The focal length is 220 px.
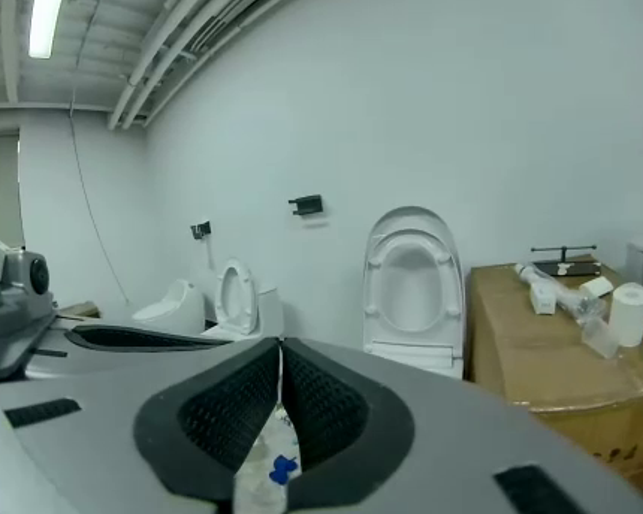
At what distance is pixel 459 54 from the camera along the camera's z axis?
74.6cm

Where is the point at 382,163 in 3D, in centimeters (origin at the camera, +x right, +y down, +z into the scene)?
(31.3, -45.9, 107.2)

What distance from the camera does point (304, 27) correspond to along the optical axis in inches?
39.19

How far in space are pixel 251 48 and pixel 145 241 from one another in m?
2.421

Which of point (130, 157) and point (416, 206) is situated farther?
point (130, 157)

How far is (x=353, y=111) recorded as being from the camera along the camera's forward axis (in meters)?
1.054

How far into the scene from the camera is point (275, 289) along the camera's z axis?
4.578ft

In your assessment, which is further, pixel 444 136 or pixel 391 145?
pixel 391 145

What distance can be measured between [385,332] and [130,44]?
2889 millimetres

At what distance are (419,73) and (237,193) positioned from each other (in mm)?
1405

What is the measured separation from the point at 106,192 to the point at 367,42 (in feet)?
9.619

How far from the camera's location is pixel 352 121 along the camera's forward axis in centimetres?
107.6

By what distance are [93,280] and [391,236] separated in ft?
9.423

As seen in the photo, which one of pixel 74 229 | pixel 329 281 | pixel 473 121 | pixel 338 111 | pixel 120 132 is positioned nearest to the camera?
pixel 473 121

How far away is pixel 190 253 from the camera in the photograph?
6.966ft

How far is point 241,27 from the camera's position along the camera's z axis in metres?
1.089

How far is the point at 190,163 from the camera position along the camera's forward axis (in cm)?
180.2

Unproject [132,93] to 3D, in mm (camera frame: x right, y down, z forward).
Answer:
(-1789, -1571, 1370)

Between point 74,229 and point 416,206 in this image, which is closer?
point 416,206

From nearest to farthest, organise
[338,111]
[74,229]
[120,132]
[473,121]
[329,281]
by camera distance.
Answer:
[473,121] < [338,111] < [329,281] < [74,229] < [120,132]

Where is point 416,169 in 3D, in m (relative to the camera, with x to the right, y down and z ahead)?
(0.460, -0.402, 1.005)

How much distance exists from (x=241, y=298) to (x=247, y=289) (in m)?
0.091

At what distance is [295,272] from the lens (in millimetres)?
1501
